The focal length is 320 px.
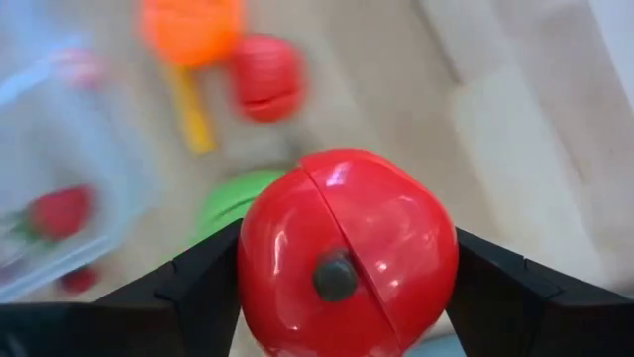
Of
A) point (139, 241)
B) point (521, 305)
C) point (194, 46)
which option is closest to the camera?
point (521, 305)

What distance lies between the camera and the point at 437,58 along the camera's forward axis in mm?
191

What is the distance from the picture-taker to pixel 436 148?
19.9cm

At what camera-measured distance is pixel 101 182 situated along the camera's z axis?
0.23 metres

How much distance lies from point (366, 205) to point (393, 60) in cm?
15.2

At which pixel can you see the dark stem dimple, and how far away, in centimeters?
(335, 278), 6.4 centimeters

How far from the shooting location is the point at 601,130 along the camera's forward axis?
18.5 cm

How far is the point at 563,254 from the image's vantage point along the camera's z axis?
19.9cm

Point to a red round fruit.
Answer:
(343, 252)

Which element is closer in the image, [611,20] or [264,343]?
[264,343]

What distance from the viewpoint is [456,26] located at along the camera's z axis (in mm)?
187

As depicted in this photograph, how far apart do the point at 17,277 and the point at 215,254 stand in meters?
0.29

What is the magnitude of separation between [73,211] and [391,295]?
259mm

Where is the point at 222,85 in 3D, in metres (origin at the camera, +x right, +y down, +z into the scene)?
(-0.061, -0.060, 0.211)

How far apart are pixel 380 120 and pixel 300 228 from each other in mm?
147

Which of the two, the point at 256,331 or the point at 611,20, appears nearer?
the point at 256,331

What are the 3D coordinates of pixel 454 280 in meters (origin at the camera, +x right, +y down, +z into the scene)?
(0.034, 0.026, 0.080)

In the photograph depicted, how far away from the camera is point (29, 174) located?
0.24 m

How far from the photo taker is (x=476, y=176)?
0.20 m
